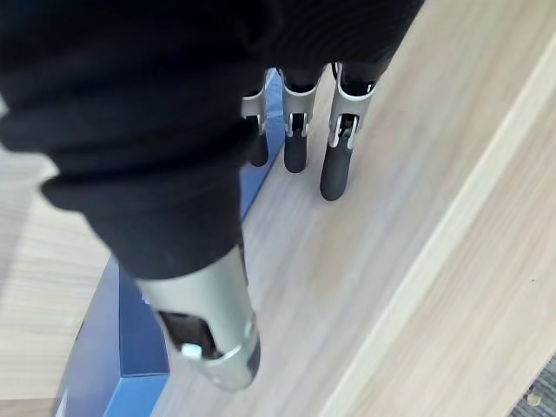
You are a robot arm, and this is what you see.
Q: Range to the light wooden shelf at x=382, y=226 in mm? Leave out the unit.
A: 114
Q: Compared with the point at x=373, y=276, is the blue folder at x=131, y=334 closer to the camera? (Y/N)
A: N
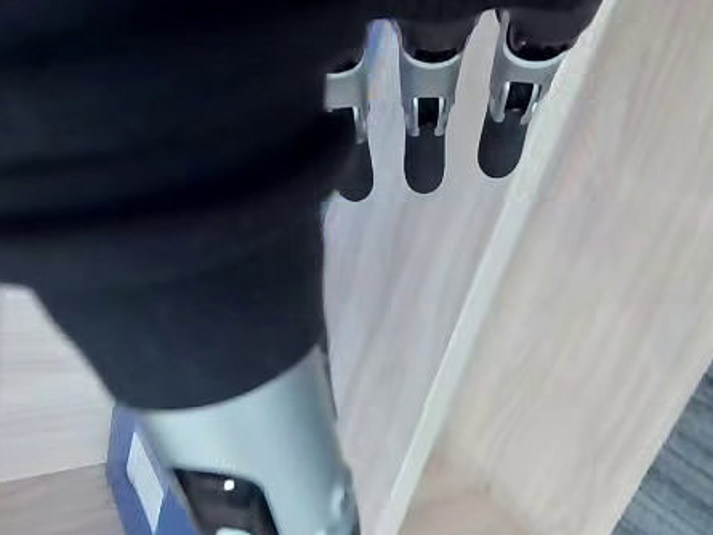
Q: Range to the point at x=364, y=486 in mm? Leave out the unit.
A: 238
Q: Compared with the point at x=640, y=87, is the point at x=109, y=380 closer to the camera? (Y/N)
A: Y
